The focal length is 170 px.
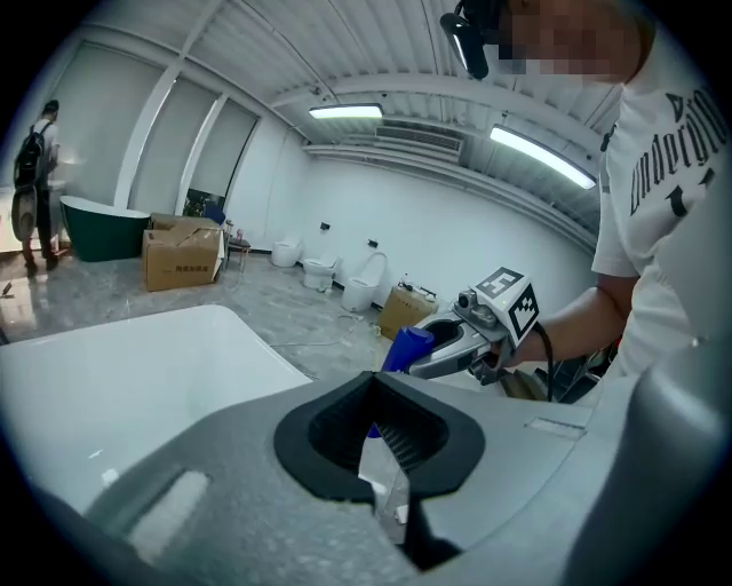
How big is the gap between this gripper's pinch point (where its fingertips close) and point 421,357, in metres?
0.096

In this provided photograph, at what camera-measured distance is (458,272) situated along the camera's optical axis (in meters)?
2.660

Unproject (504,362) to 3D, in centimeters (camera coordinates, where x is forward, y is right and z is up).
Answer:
(18.0, 17.9, -9.2)

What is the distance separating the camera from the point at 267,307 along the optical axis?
1795 millimetres

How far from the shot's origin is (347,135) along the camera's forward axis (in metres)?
2.671

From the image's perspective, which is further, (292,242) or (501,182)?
(292,242)

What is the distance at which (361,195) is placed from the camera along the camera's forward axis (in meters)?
3.123

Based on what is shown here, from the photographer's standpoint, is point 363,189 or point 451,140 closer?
point 451,140

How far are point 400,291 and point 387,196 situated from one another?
1908 millimetres

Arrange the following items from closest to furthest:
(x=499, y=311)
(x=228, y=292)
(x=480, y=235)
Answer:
(x=499, y=311), (x=228, y=292), (x=480, y=235)

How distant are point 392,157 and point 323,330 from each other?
2870 millimetres

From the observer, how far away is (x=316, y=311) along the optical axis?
218.3 cm

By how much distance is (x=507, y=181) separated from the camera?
2.070m

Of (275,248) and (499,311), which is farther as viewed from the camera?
(275,248)

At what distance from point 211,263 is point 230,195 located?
1.907 meters

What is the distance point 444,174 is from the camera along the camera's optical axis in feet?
8.030

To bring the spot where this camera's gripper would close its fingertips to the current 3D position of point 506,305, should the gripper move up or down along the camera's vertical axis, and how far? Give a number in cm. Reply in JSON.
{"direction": "up", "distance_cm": 3.7}

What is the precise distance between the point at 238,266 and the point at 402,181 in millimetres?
3191

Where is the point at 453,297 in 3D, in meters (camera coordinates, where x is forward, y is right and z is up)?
(2.715, 1.451, -0.104)

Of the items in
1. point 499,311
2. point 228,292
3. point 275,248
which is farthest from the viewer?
point 275,248

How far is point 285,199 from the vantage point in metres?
3.405

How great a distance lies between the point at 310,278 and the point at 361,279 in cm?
87.3

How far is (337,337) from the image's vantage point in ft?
6.122

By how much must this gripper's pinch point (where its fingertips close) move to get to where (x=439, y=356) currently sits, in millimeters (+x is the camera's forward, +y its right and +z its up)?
(69, 74, -20)

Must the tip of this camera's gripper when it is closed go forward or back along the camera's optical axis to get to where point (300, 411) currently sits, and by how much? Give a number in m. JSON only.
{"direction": "back", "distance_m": 0.040}

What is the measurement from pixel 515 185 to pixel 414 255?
2.123 m

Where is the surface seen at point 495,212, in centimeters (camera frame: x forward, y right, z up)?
(232.8, 213.2, 129.9)
